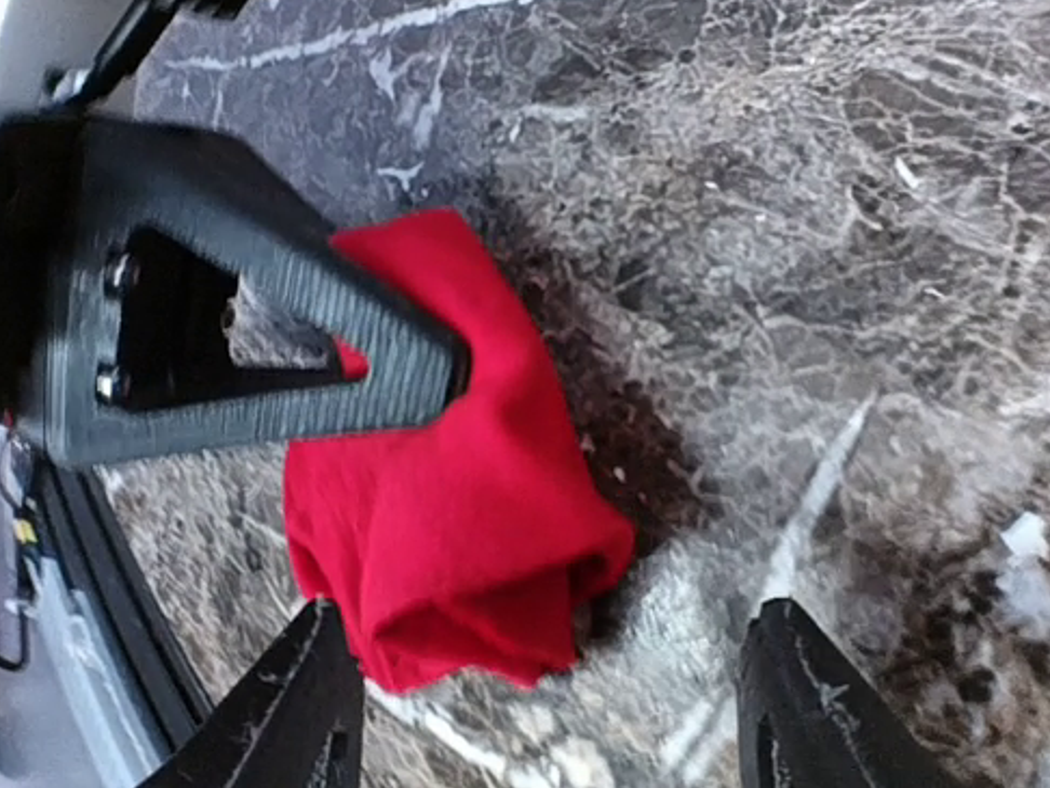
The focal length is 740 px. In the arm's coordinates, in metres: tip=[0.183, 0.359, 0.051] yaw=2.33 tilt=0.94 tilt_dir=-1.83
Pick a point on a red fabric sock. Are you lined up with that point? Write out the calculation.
Red fabric sock: pixel (459, 538)
Spot straight below the gripper: (713, 574)
Gap right in the image ≈ -0.028 m
Gap up in the image ≈ 0.008 m
Image right, in the arm's axes = (cos(yaw), sin(yaw)) = (cos(2.33), sin(2.33)) = (-0.688, 0.725)
Image up, in the arm's axes = (-sin(yaw), cos(yaw)) = (-0.725, -0.688)
Move = gap right × image right + gap up × image up = -0.028 × (-0.688, 0.725) + 0.008 × (-0.725, -0.688) = (0.013, -0.026) m
Target = tip + move = (0.183, 0.359) + (0.013, -0.026) = (0.196, 0.333) m
Distance to move = √(0.013² + (-0.026)²) = 0.029 m
Lined up (within 0.02 m)? 0.029 ≥ 0.02, so no
